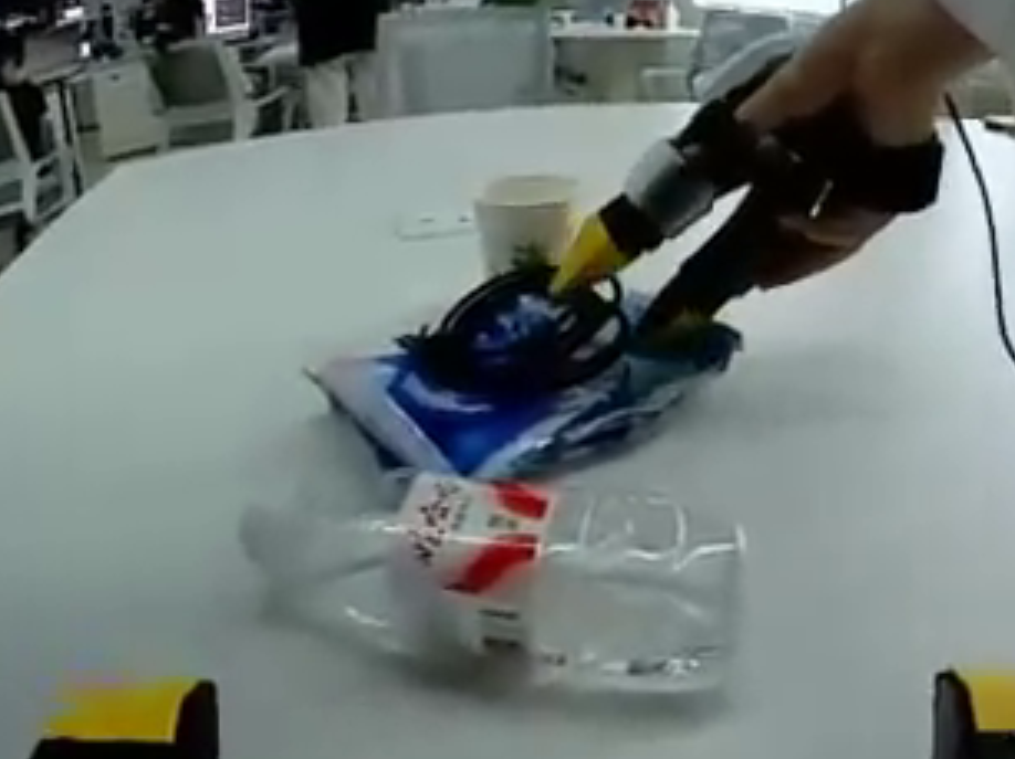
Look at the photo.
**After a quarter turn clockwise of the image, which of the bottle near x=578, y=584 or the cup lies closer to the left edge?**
the bottle

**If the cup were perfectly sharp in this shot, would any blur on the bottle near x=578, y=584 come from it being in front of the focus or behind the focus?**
in front of the focus

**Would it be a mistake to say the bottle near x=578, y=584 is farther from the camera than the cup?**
yes

